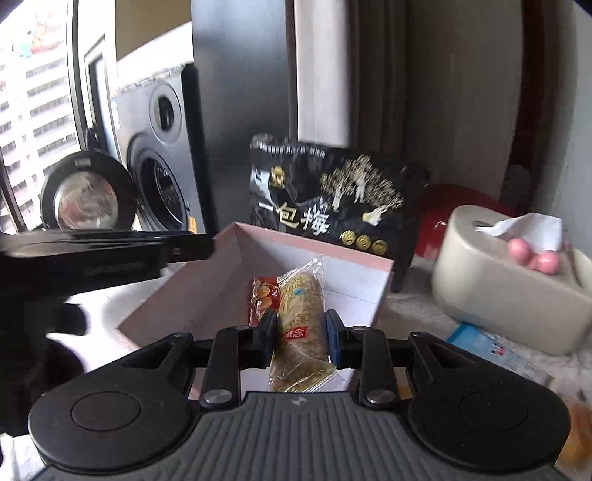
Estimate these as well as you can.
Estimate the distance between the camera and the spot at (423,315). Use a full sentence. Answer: The spot at (423,315) sits 0.294 metres from the camera.
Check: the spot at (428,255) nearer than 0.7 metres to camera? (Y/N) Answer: Y
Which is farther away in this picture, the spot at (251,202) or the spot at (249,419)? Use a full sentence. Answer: Checking the spot at (251,202) against the spot at (249,419), the farther from the camera turns out to be the spot at (251,202).
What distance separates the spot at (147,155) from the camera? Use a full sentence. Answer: Along the camera's viewing axis, the spot at (147,155) is 0.842 metres out.
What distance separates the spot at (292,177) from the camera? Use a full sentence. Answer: In this image, the depth of the spot at (292,177) is roughly 0.344 metres.
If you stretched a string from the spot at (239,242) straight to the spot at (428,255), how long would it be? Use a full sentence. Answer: The 3D distance between the spot at (239,242) and the spot at (428,255) comes to 0.276 metres.
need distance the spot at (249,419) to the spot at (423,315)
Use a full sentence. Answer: In the real scene, the spot at (249,419) and the spot at (423,315) are separated by 0.292 metres, point to point.
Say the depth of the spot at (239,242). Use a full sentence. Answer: The distance from the camera to the spot at (239,242) comes out to 0.349 metres.
